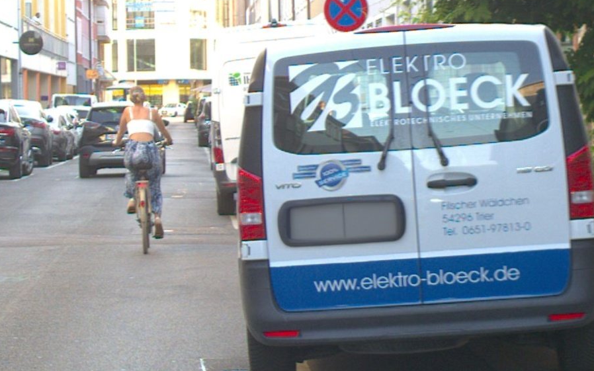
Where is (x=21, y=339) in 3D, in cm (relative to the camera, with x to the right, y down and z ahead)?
(-180, 100, 1477)

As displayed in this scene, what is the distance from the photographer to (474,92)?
11203 mm

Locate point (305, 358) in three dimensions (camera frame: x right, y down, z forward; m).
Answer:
(0.05, 0.87, 11.55)

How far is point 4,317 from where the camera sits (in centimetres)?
1632

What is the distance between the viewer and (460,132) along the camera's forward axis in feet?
36.8

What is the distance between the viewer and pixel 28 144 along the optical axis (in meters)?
46.6

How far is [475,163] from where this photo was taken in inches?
441

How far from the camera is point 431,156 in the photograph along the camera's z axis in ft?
36.8

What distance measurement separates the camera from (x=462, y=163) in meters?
11.1

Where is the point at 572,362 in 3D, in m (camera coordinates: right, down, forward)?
(1.39, 0.89, 11.53)

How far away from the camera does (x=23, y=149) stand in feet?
153

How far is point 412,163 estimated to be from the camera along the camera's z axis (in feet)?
36.8
